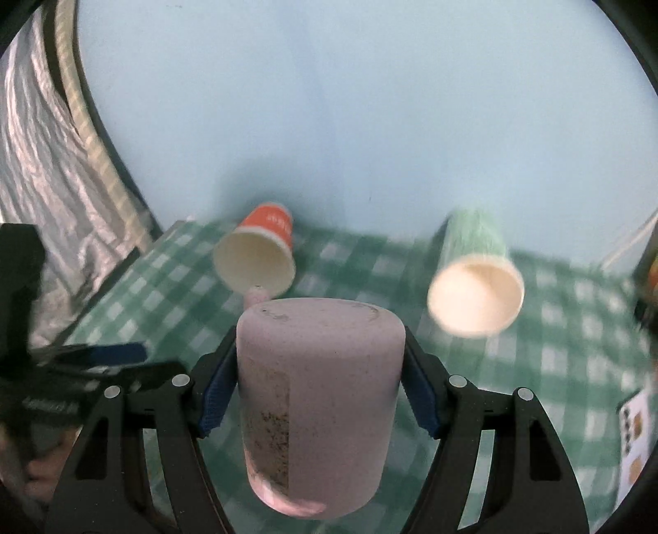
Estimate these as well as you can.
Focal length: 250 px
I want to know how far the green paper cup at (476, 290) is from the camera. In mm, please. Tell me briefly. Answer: 228 mm.
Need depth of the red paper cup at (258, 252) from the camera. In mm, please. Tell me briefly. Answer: About 259 mm from the camera.
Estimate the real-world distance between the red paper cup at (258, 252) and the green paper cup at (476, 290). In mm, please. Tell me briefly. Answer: Just about 231 mm.
